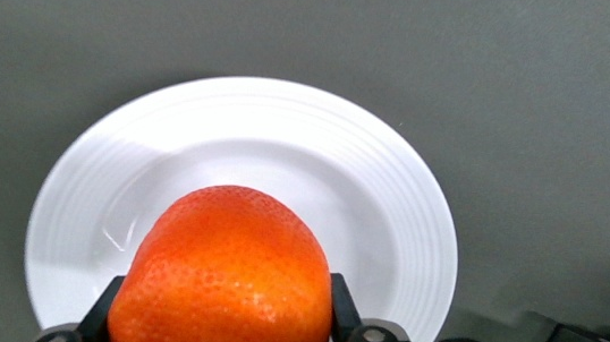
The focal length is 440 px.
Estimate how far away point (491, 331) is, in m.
0.287
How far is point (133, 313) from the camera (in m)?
0.115
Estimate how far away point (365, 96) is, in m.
0.233
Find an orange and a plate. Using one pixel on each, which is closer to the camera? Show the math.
Orange: at (220, 317), depth ≈ 11.1 cm
Plate: at (290, 140), depth ≈ 21.0 cm
Depths: 11.1 < 21.0
Closer: orange
